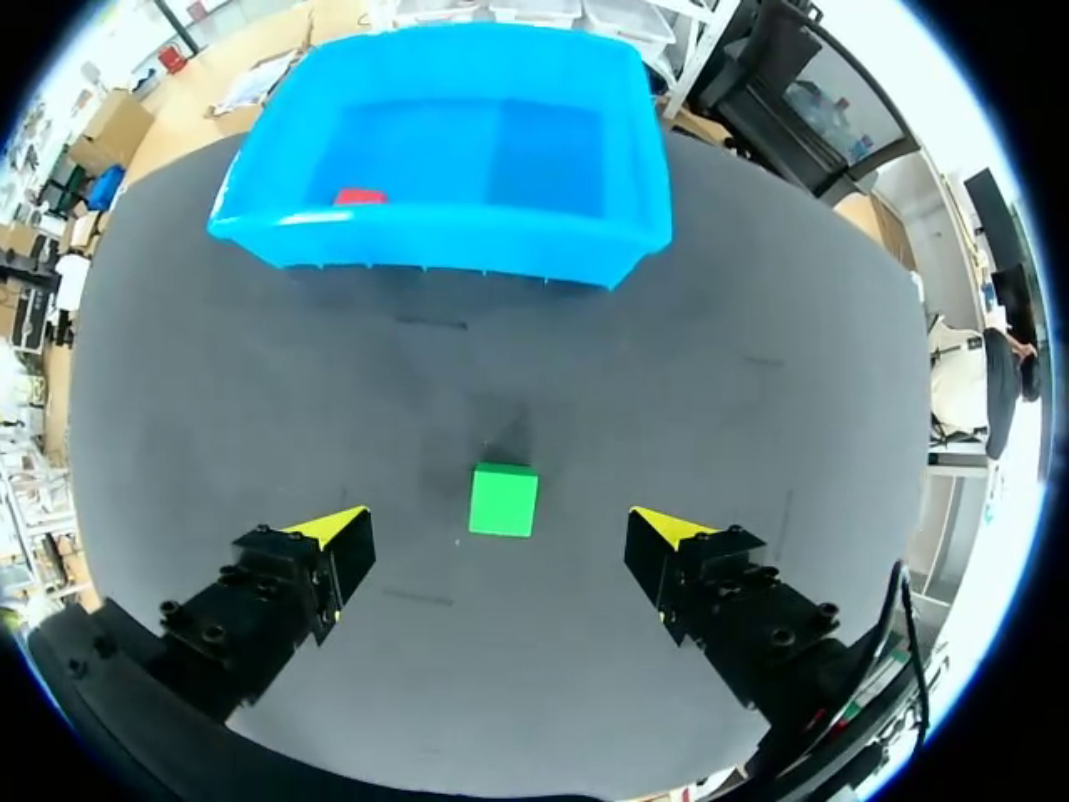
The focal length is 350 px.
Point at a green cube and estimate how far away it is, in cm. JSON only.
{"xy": [503, 500], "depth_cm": 15.2}
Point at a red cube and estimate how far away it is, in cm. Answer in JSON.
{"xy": [359, 196], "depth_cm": 15.9}
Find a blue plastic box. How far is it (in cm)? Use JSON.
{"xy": [438, 248], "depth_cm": 15.6}
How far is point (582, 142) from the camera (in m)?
0.193
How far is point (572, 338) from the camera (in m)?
0.186
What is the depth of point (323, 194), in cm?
18.8
